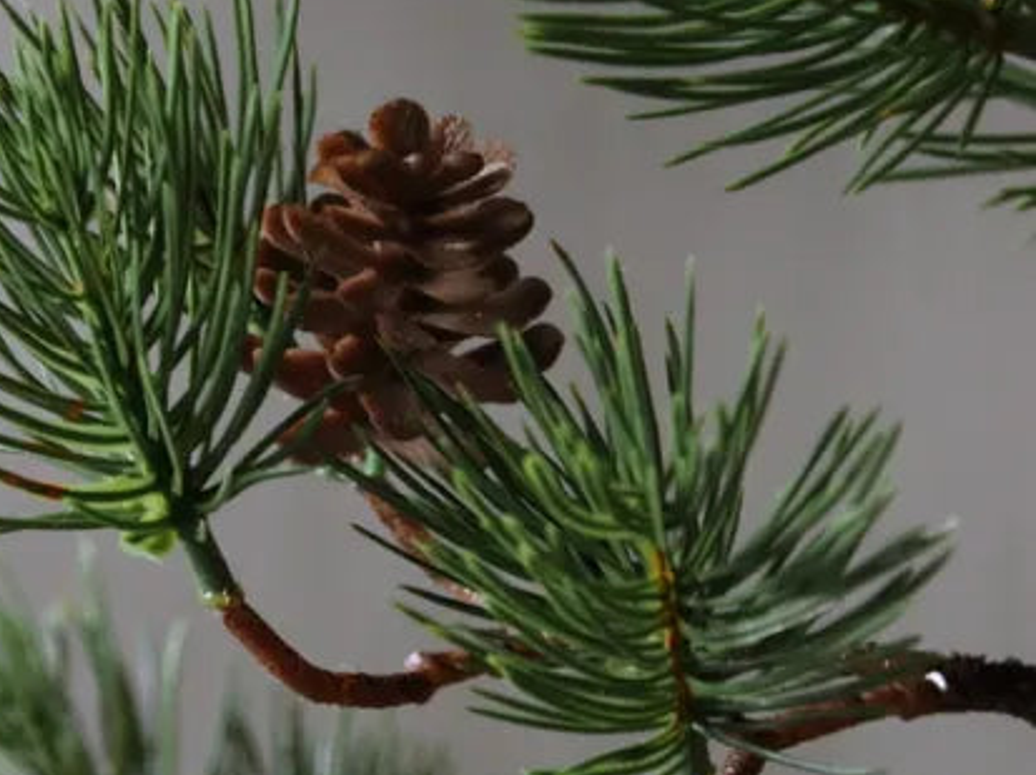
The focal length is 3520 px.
Could you tell me whether the pine cone near x=402, y=277 would fit into a gap 0.025 m wide? Write 1 for yes and 0 for no.
=> 0
How distant is the pine cone near x=402, y=277 from the brown branch stem near x=342, y=683?
=> Straight line: 0.065 m.
How wide do my fingers need to spread to hold the brown branch stem near x=342, y=683?
=> Close to 0.004 m.
depth from camera for the pine cone near x=402, y=277
=> Around 0.499 m.
the depth at the brown branch stem near x=342, y=683?
=> That's 0.464 m.
